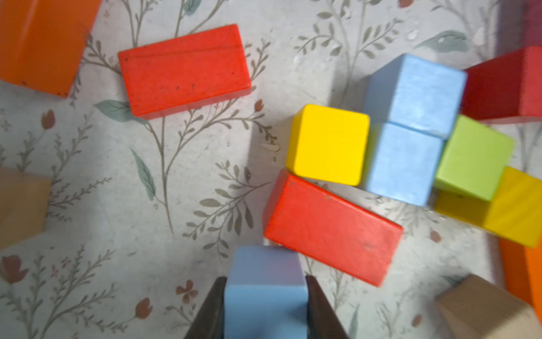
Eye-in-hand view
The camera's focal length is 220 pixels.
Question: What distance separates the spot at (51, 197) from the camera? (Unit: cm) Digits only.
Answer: 11.5

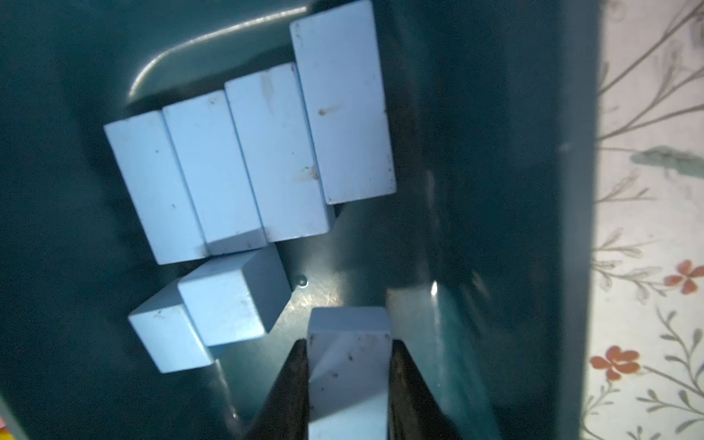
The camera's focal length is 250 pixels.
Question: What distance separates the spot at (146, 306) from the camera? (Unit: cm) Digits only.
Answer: 10.8

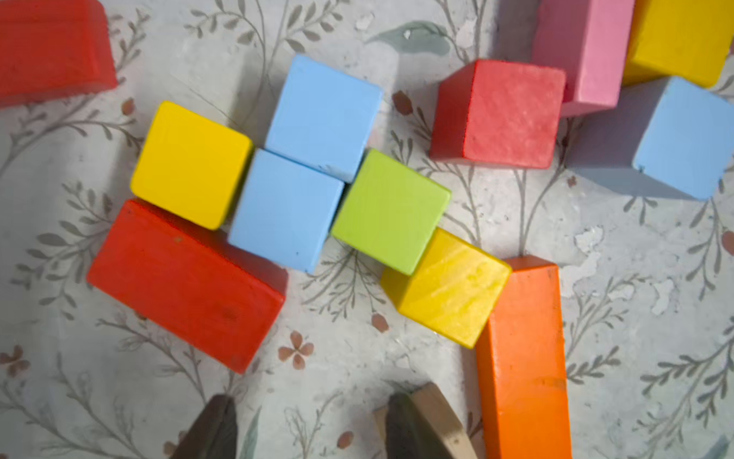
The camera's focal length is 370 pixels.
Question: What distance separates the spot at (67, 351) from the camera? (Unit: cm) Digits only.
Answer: 12.8

